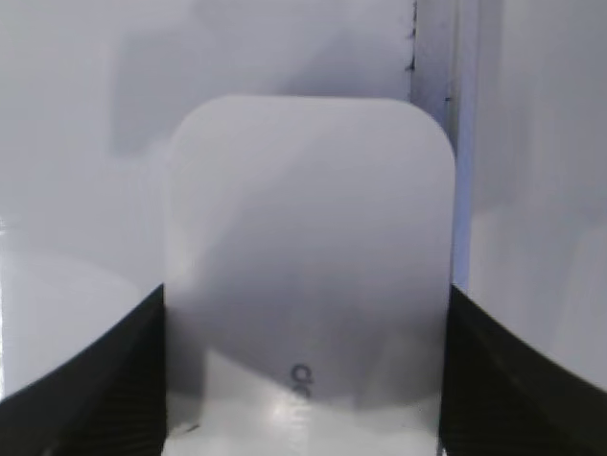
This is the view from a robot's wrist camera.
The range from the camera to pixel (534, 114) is 14.3 cm.
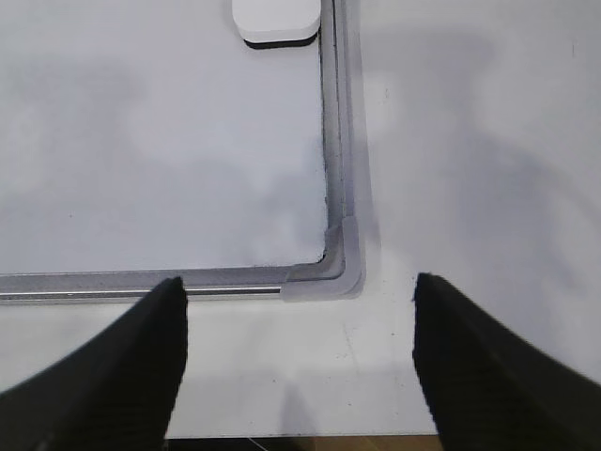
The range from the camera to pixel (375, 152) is 31.4 cm.
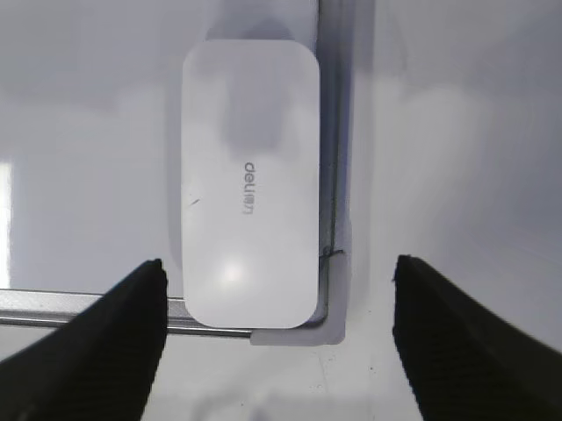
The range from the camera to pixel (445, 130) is 22.8 cm.
